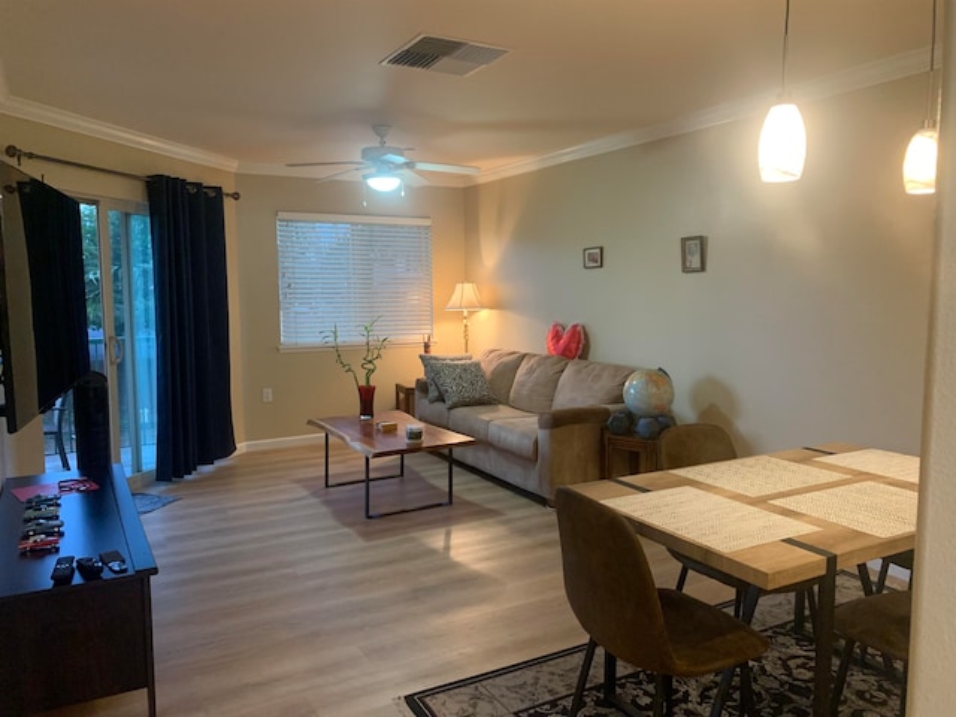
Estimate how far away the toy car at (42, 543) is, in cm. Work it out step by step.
Edges: (19, 545), (59, 543)
Actual size: about 13.4 cm
Apparent size = sqrt((59 - 19)^2 + (545 - 543)^2) = 40 px
Focal length: about 700 px
Distance from the camera = focal length * actual size / apparent size = 700 * 13.4 / 40 = 234.5 cm
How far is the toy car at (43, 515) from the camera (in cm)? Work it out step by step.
Edges: (23, 516), (60, 513)
Actual size: about 13.9 cm
Apparent size = sqrt((60 - 23)^2 + (516 - 513)^2) = 37 px
Distance from the camera = focal length * actual size / apparent size = 700 * 13.9 / 37 = 263.0 cm
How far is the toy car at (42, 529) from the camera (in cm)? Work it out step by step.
Edges: (23, 530), (63, 527)
Actual size: about 14.0 cm
Apparent size = sqrt((63 - 23)^2 + (530 - 527)^2) = 40 px
Distance from the camera = focal length * actual size / apparent size = 700 * 14.0 / 40 = 245.0 cm
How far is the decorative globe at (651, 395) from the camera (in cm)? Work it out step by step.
Edges: (622, 392), (674, 392)
Actual size: about 32.3 cm
Apparent size = 674 - 622 = 52 px
Distance from the camera = focal length * actual size / apparent size = 700 * 32.3 / 52 = 434.8 cm
